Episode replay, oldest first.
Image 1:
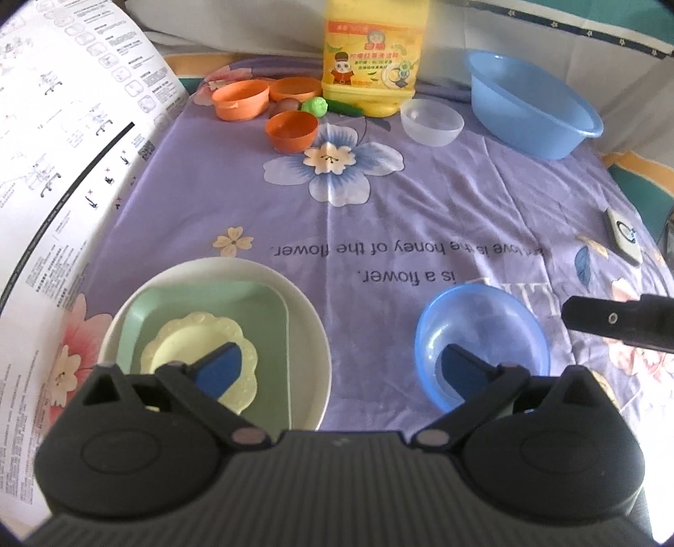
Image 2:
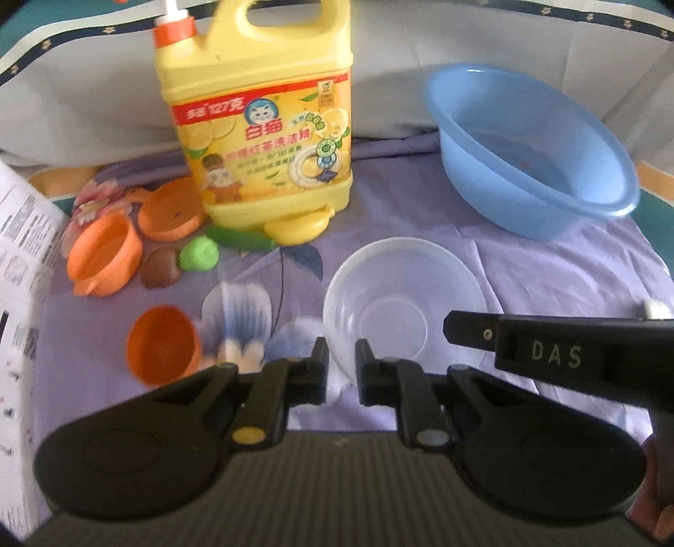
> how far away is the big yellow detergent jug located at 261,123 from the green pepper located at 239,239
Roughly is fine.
12 centimeters
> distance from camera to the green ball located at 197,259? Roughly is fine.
27 centimeters
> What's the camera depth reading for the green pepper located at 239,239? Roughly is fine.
29 centimeters
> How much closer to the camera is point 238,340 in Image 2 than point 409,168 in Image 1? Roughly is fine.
13 centimeters
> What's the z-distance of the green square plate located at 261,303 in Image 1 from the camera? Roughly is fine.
23 centimeters
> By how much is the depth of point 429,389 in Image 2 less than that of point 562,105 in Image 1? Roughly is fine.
36 centimeters
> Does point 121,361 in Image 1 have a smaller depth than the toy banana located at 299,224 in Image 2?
Yes
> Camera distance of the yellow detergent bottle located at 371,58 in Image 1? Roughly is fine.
38 centimeters
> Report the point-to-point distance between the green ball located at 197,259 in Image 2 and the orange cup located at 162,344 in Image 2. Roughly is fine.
9 centimeters
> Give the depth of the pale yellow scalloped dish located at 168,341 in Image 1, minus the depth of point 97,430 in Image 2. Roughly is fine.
16 centimeters
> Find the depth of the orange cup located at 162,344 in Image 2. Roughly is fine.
22 centimeters
